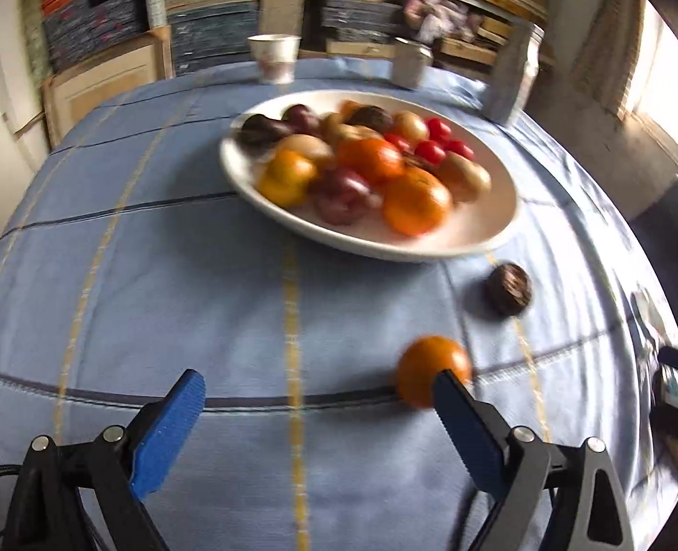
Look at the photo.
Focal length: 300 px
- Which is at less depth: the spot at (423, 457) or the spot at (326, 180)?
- It looks like the spot at (423, 457) is nearer.
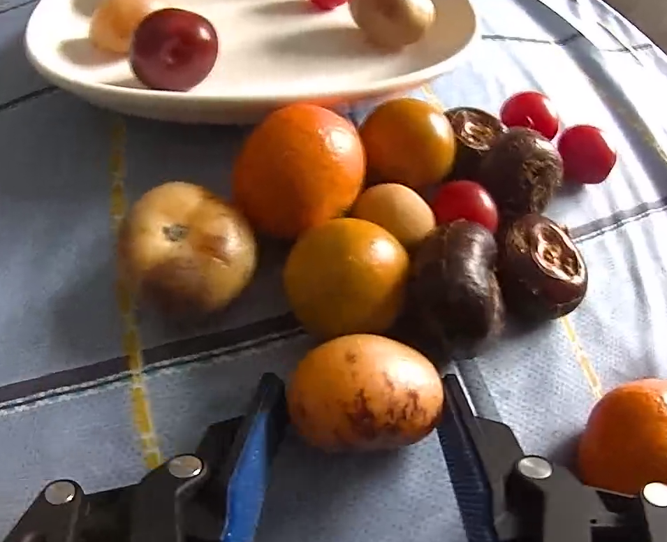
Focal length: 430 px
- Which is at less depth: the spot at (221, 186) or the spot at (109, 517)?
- It looks like the spot at (109, 517) is nearer.
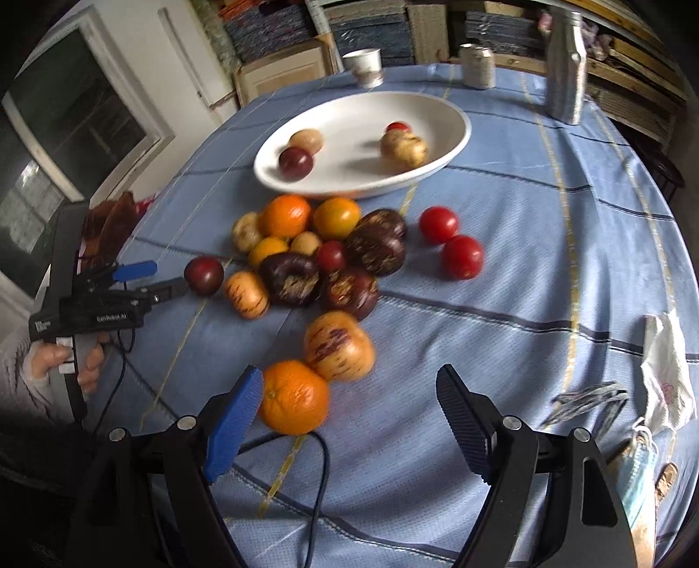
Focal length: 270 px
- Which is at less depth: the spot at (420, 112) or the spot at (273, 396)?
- It looks like the spot at (273, 396) is nearer.
